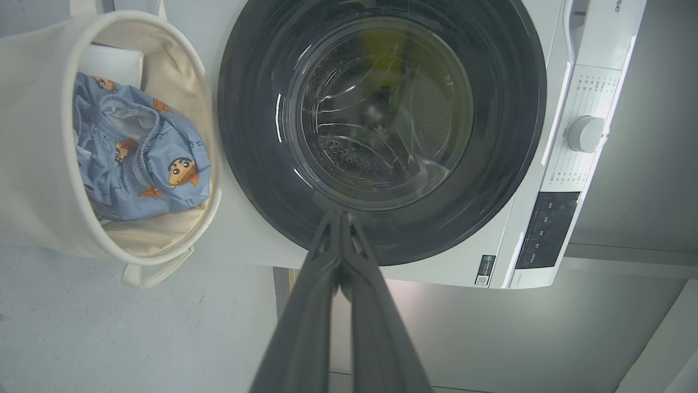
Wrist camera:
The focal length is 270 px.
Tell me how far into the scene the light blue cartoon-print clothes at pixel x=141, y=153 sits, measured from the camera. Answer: Roughly 32.0 cm from the viewpoint.
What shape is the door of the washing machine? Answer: The washing machine door is round.
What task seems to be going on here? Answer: It looks like a gripper is being used to do laundry with a washing machine.
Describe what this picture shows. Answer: A gripper is in front of a white front-loading washing machine with a dark-rimmed door, next to a cream-colored basket holding blue cartoon-print fabric.
